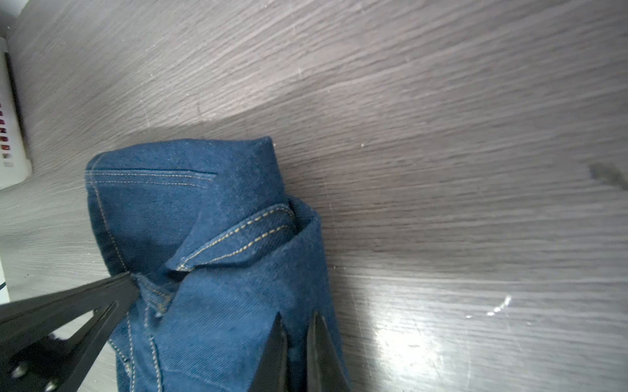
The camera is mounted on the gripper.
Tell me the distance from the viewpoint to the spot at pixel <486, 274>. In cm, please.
The depth is 9.7 centimetres.

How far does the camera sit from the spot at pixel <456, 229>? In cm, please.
10.1 centimetres from the camera.

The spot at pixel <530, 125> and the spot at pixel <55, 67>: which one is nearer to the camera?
Looks like the spot at pixel <530, 125>.

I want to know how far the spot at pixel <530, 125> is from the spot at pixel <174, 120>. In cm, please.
About 20.9 centimetres, straight-line.

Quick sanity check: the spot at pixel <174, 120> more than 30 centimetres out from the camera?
No.

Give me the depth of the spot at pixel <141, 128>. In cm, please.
That's 19.1 centimetres.

